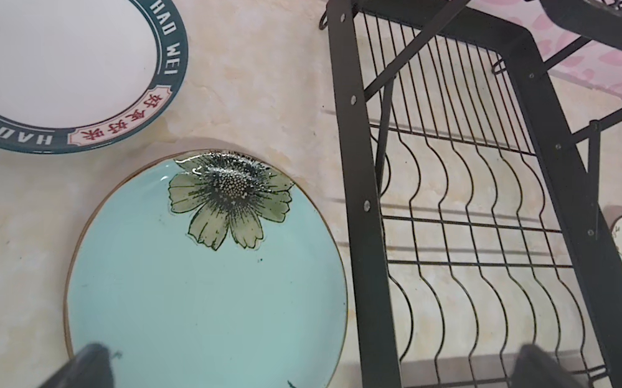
point 36,125 z-depth:
30.6 cm
real distance point 220,365 to point 36,125:
21.3 cm
point 46,324 z-depth:
28.1 cm
estimated depth of point 453,382:
36.2 cm
viewer distance to point 220,365:
31.6 cm
